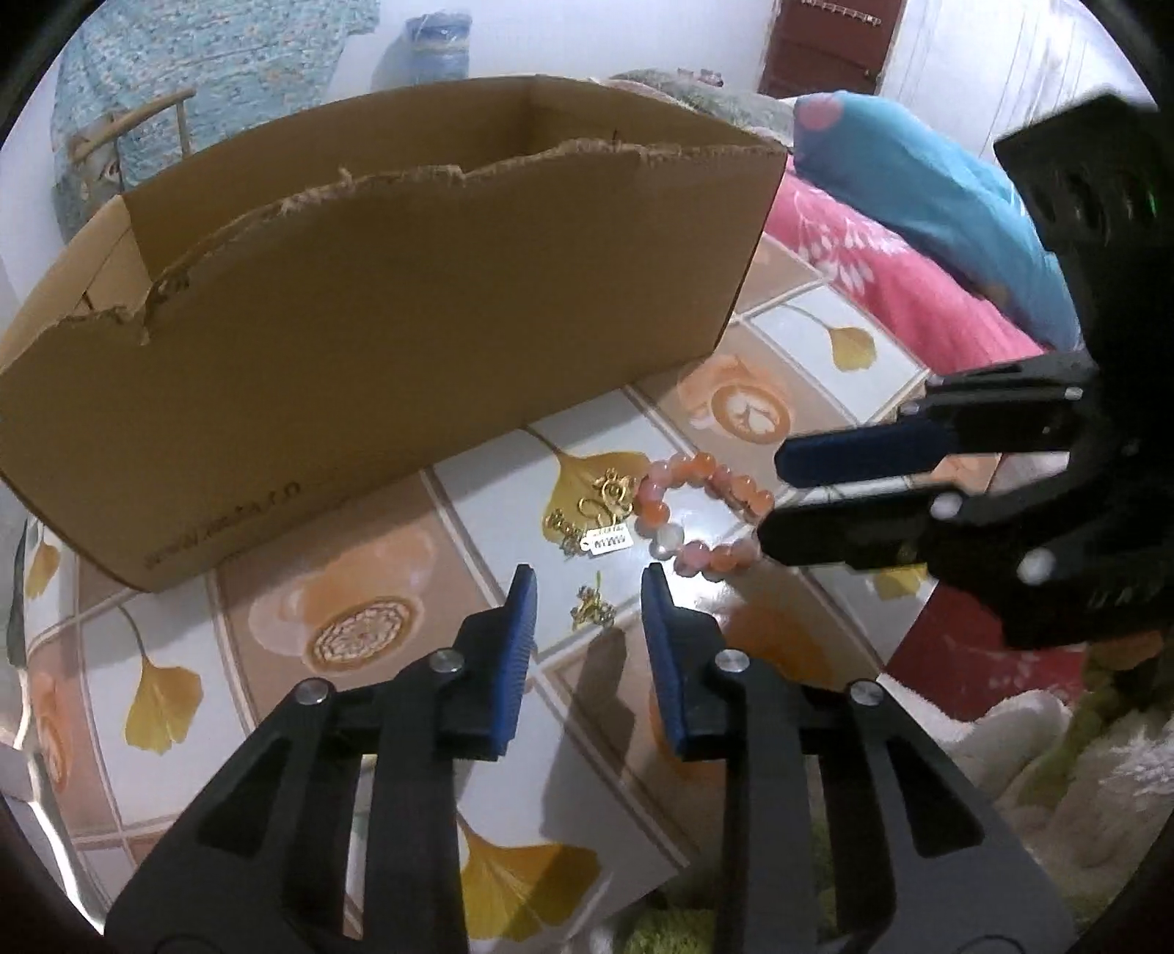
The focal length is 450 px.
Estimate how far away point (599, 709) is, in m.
0.120
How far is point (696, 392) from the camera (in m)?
0.203
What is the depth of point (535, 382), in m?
0.159
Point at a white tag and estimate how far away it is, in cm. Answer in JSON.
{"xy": [608, 539], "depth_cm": 15.4}
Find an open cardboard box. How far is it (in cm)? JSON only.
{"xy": [441, 294], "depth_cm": 10.8}
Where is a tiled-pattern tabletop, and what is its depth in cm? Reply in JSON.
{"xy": [353, 558], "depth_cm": 13.6}
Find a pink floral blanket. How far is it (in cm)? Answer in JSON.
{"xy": [918, 294], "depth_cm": 29.3}
